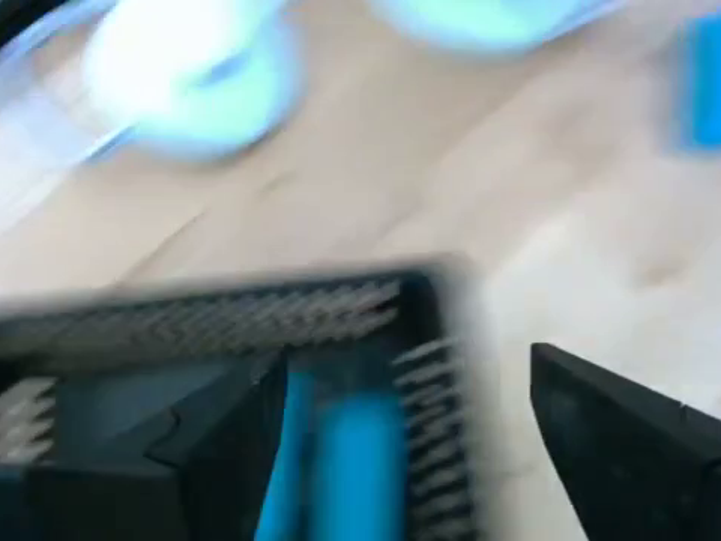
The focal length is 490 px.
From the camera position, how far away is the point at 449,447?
155 millimetres

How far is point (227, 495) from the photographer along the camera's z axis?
7.2cm

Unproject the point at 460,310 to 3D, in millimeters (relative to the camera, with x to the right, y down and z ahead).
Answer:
(34, 14, 168)

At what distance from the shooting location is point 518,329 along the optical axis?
16.6cm

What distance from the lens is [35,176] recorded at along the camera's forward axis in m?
0.181

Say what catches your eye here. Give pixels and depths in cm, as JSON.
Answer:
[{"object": "light-blue block", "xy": [356, 450], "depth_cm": 15.1}]

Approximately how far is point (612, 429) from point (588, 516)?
0.76 inches

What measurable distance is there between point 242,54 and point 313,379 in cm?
11.7

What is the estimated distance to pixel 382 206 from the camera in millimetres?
178

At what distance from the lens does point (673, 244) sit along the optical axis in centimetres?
17.3

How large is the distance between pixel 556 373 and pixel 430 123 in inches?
4.74

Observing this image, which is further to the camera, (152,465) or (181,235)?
(181,235)

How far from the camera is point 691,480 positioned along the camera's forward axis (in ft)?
0.196

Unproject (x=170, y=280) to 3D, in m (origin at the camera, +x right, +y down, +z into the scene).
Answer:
(-0.068, 0.004, 0.173)

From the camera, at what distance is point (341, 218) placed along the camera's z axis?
17.7cm

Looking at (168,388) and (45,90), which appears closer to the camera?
(168,388)

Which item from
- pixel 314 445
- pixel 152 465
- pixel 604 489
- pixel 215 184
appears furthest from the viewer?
pixel 215 184

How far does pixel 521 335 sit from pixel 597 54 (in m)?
0.117
